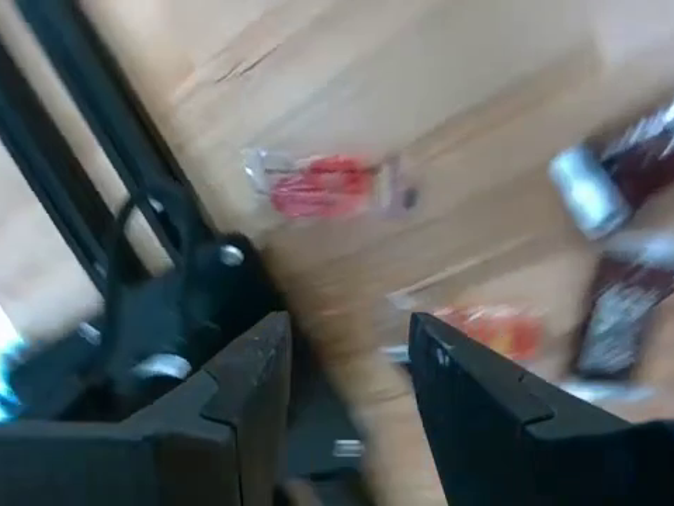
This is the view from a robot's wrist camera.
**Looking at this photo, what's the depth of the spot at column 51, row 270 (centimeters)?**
Estimated at 27.2 centimeters.

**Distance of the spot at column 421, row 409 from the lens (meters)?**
Roughly 0.097 meters from the viewpoint.

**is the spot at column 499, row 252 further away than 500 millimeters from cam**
no

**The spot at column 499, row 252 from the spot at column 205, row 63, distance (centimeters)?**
Roughly 15.6 centimeters.

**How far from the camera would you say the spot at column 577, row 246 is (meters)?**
The camera is 0.185 meters from the spot at column 577, row 246.

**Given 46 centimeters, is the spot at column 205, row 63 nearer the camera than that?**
yes

